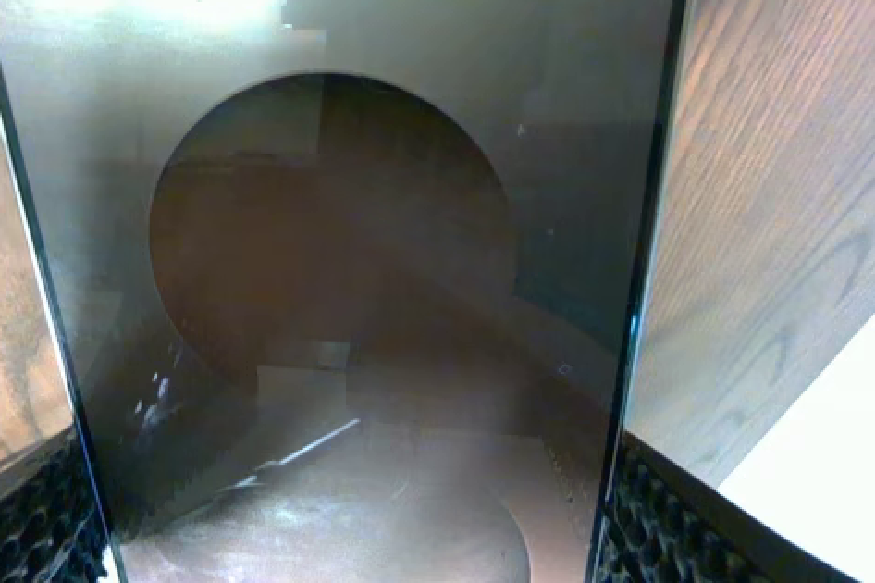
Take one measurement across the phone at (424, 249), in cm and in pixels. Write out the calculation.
Actual size ≈ 7.9 cm
Edges: (34, 249), (650, 249)
Size in the image = 650 - 34 = 616 px
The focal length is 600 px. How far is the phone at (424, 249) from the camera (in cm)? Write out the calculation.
Depth = focal length × actual size / size in the image = 600 × 7.9 / 616 = 7.7 cm
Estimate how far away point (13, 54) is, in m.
0.070
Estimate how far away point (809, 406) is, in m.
0.586
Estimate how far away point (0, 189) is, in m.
0.196
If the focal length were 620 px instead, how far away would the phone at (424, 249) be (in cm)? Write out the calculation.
Depth = focal length × actual size / size in the image = 620 × 7.9 / 616 = 8.0 cm
